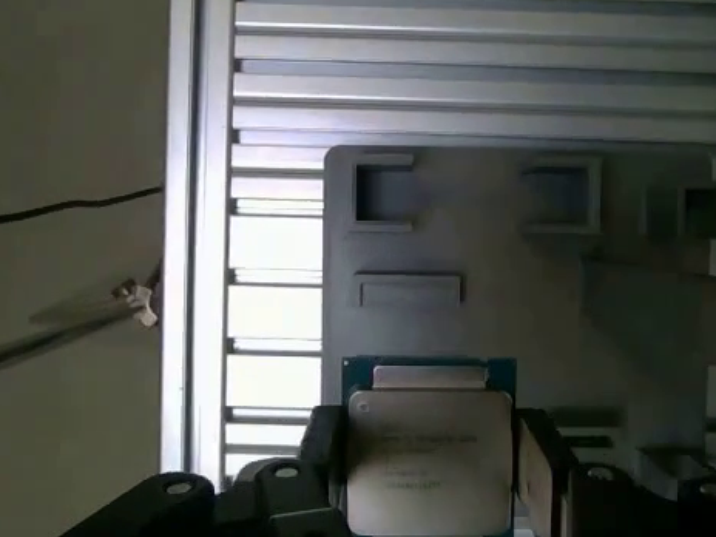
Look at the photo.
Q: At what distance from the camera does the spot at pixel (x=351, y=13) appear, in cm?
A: 33.7 cm
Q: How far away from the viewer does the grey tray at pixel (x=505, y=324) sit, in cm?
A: 33.9 cm
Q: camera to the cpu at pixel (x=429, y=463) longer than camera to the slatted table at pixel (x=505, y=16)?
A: nope
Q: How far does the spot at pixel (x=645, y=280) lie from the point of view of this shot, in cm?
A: 24.9 cm
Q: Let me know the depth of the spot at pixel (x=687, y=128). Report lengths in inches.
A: 13.2 in
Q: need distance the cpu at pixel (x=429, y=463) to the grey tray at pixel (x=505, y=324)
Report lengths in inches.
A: 7.6 in
